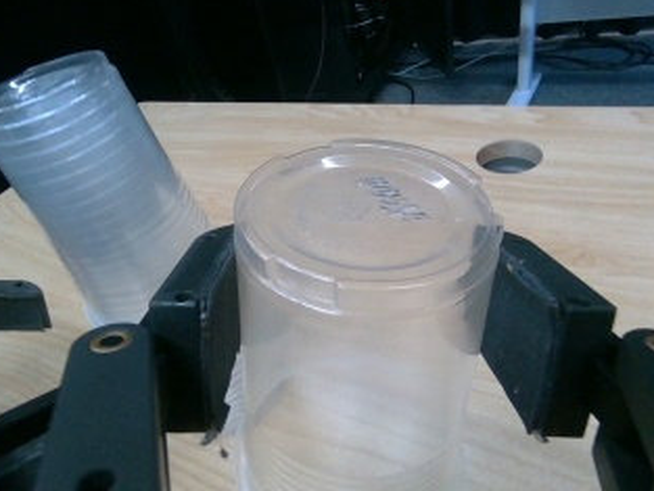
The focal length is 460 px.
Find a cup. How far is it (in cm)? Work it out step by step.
Pixel: (366, 232)
Edges: (241, 315), (485, 315)
Apparent size = 485 − 241 = 244 px
Actual size ≈ 4.6 cm
Depth = focal length × actual size ÷ apparent size = 460 × 4.6 ÷ 244 = 8.7 cm
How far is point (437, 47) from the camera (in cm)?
169.2
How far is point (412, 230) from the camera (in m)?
0.082
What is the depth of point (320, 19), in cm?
147.7
